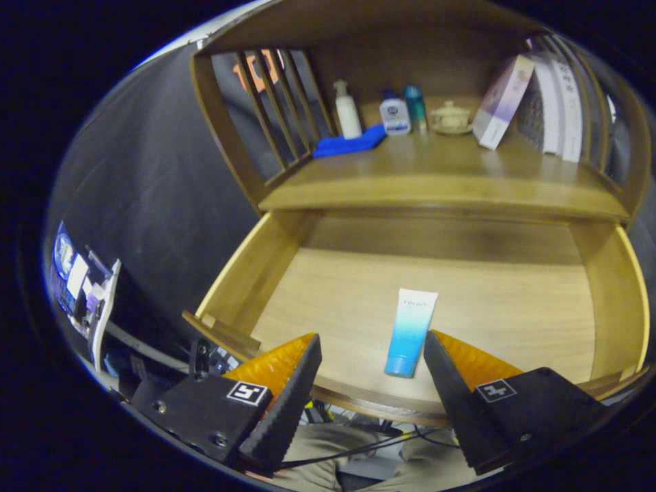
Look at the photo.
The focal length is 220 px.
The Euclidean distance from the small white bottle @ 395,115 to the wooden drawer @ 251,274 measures 45 cm.
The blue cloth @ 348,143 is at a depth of 39 cm.
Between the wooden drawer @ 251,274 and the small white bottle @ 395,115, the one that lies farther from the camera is the small white bottle.
